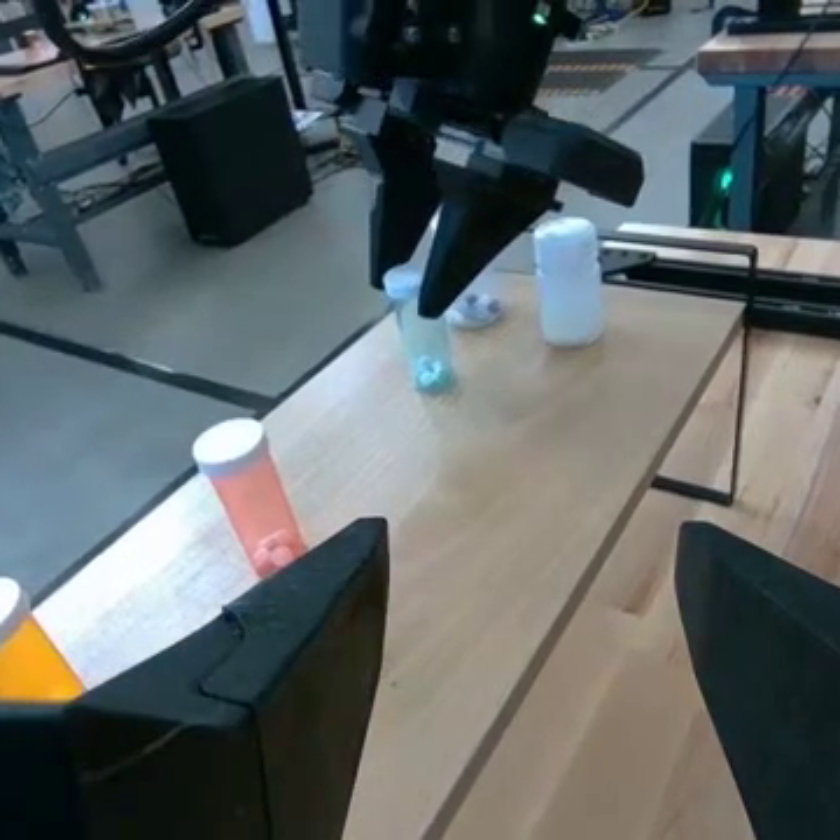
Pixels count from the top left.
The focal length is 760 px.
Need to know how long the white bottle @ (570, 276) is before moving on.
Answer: About 6.7 centimeters.
